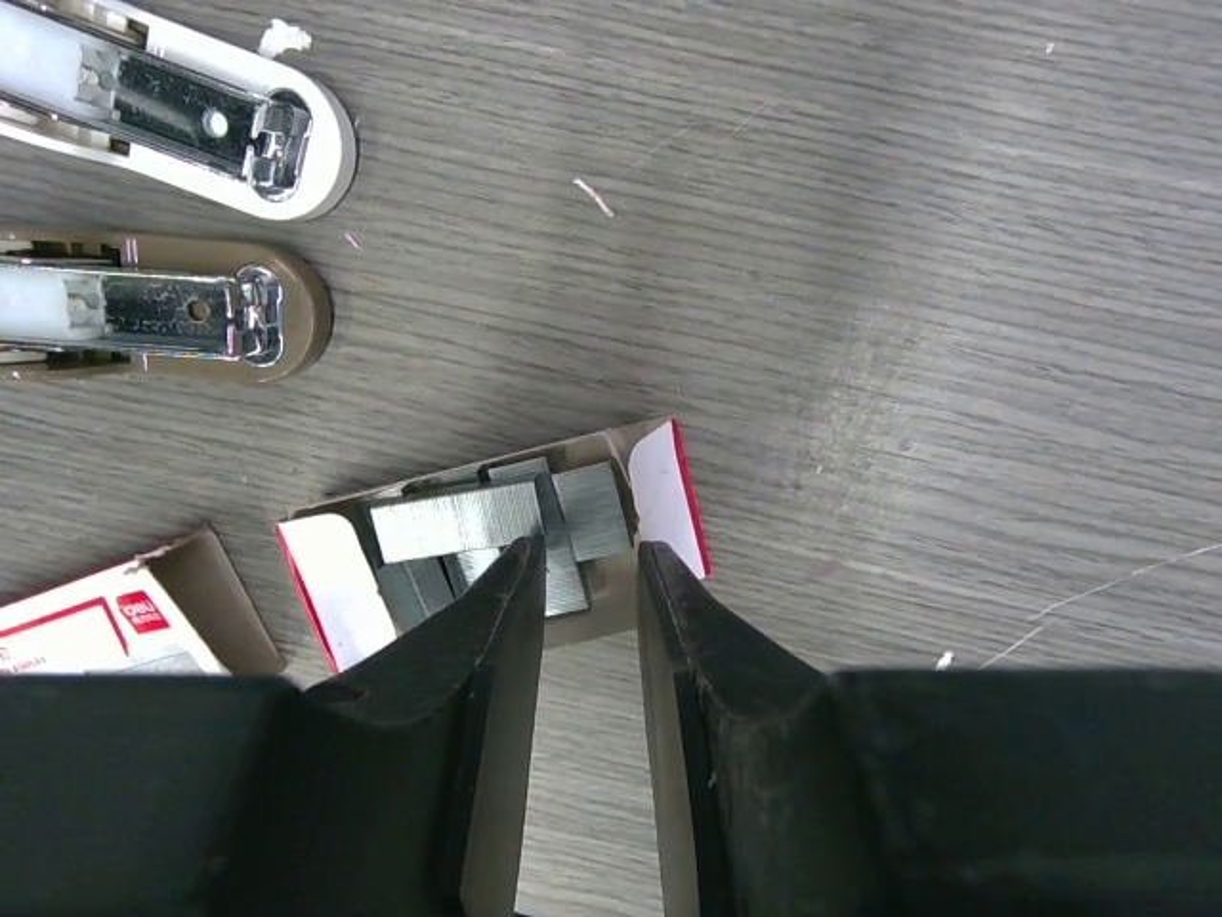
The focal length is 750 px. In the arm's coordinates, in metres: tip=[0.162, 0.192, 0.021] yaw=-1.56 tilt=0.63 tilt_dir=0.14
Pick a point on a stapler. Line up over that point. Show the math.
Stapler: pixel (96, 300)
Spot straight below the gripper: (592, 548)
Offset right in the picture ≈ -0.092 m
Offset up in the picture ≈ 0.050 m
Picture right, in the arm's axes = (cos(yaw), sin(yaw)) = (cos(-1.56), sin(-1.56)) = (0.011, -1.000)
Picture up, in the arm's axes = (-sin(yaw), cos(yaw)) = (1.000, 0.011)
Move = offset right × picture right + offset up × picture up = -0.092 × (0.011, -1.000) + 0.050 × (1.000, 0.011) = (0.049, 0.093) m
Target = tip + move = (0.162, 0.192) + (0.049, 0.093) = (0.211, 0.285) m
Distance to move = √(0.049² + 0.093²) = 0.105 m
Lined up before the move (within 0.02 m)? 0.105 ≥ 0.02, so no
